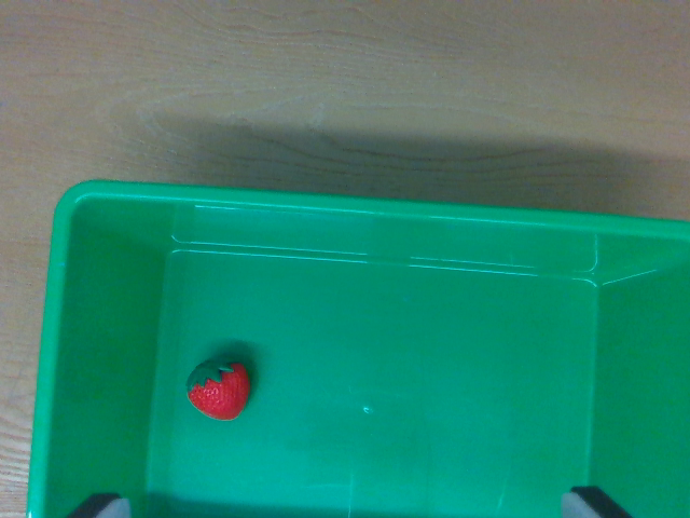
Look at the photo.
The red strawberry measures 4.6 centimetres across.
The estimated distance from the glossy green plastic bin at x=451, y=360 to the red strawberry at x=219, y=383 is 18.0 centimetres.
